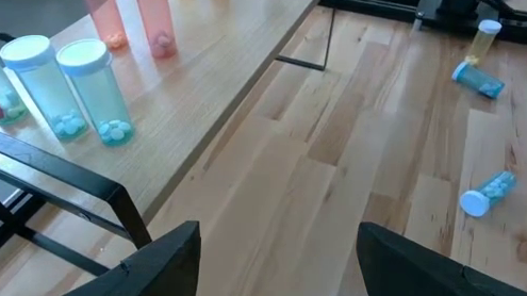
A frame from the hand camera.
A curtain drawn across the picture starting from the right side would cover which first, the pale blue bottle near (480, 198) or the white cap near (83, 58)?
The pale blue bottle.
Sliding the camera sideways to get the white cap near (83, 58) out of the shot quickest, which way should it move, right or left?
Right.
If the photo is flipped horizontally, on which side of the pale blue bottle near (480, 198) would the pink bottle near (153, 9) appear: left or right?
Right.
In a depth map from this camera where larger values mean farther, would the pale blue bottle near (480, 198) have a smaller value than the white cap near (83, 58)?
No.
Which of the white cap near (83, 58) or the pink bottle near (153, 9) survives longer if the picture is cropped downward from its top?
The white cap.
If you index the photo as a matrix with rows counted from the top, does the pink bottle near (153, 9) sit in a later row than the pale blue bottle near (480, 198)?
No.
